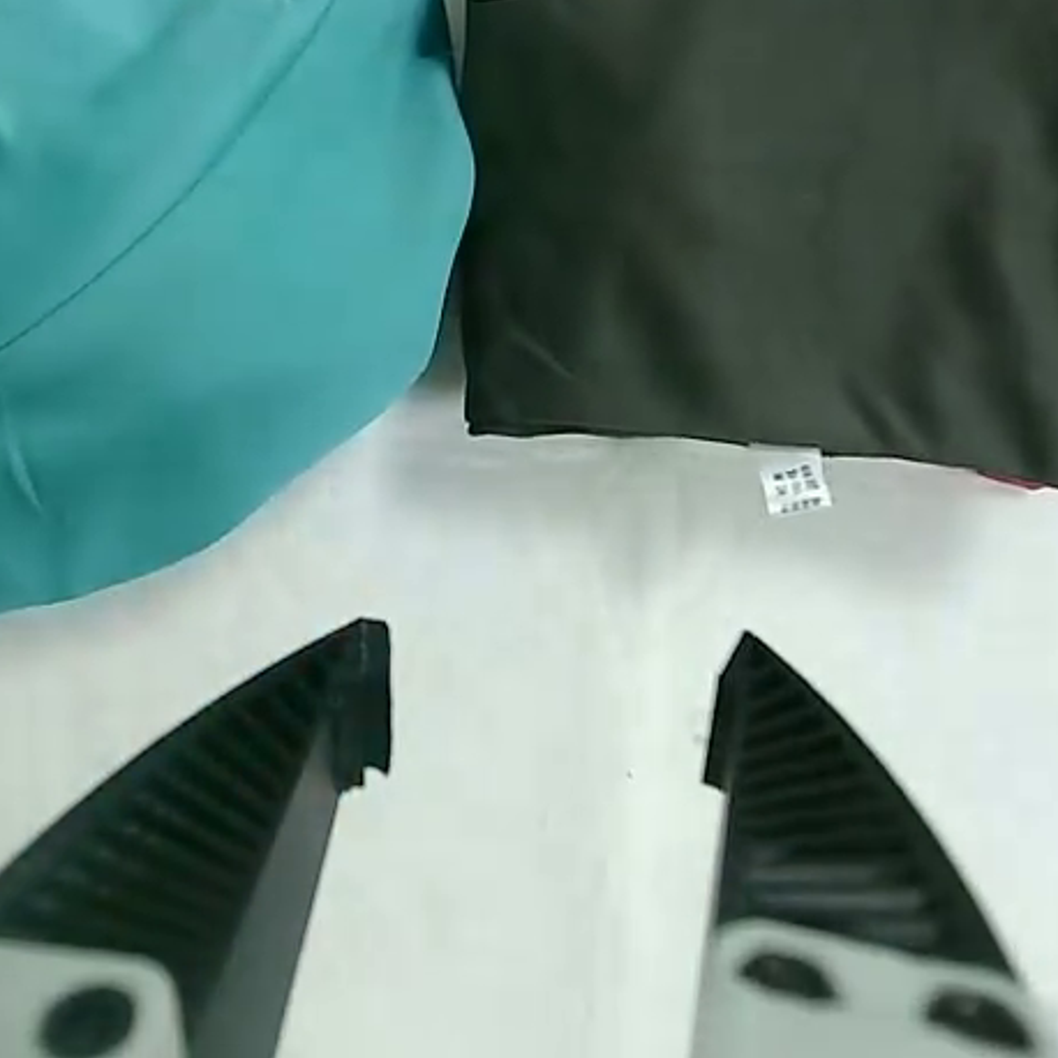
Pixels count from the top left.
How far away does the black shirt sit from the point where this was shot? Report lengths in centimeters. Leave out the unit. 21.7
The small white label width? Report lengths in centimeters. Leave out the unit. 1.3
